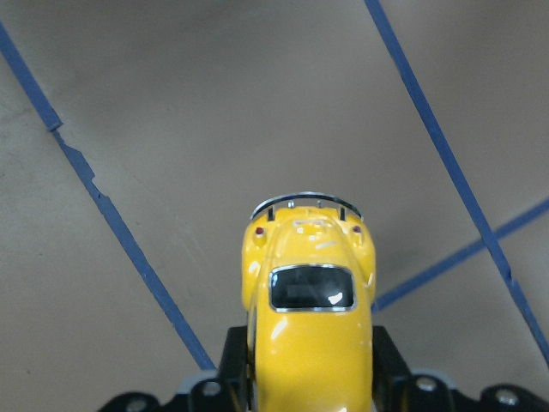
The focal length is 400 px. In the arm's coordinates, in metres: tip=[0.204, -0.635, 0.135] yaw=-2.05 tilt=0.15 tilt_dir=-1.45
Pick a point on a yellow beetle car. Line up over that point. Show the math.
Yellow beetle car: at (310, 253)
Going straight down, the gripper lands at: (305, 349)
Gap right in the image ≈ -0.004 m
Gap up in the image ≈ 0.043 m
Image right, in the arm's axes = (cos(yaw), sin(yaw)) = (cos(-2.05), sin(-2.05)) = (-0.461, -0.887)
Image up, in the arm's axes = (-sin(yaw), cos(yaw)) = (0.887, -0.461)
Move = gap right * image right + gap up * image up = -0.004 * (-0.461, -0.887) + 0.043 * (0.887, -0.461) = (0.040, -0.016) m
Goal = tip + move = (0.204, -0.635) + (0.040, -0.016) = (0.244, -0.651) m
Length of the move = sqrt(0.040^2 + (-0.016)^2) = 0.043 m
Lined up before the move (within 0.02 m)? 0.043 >= 0.02, so no
